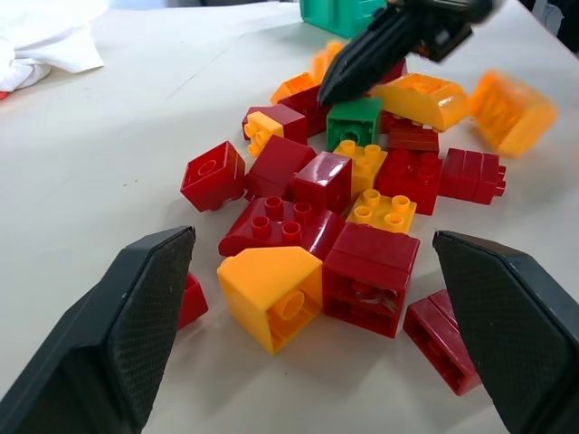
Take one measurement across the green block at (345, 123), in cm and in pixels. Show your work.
True span: about 3.3 cm
Endpoints: (327, 125), (378, 122)
Apparent span = sqrt((378 - 327)^2 + (125 - 122)^2) = 51 px
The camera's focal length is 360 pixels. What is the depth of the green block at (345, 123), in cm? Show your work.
Depth = focal length * true span / apparent span = 360 * 3.3 / 51 = 23.3 cm
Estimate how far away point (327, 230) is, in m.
0.167
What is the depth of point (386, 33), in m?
0.224
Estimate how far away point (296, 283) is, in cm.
12.9
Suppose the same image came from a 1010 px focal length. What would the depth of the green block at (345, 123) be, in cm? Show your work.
Depth = focal length * true span / apparent span = 1010 * 3.3 / 51 = 65.4 cm
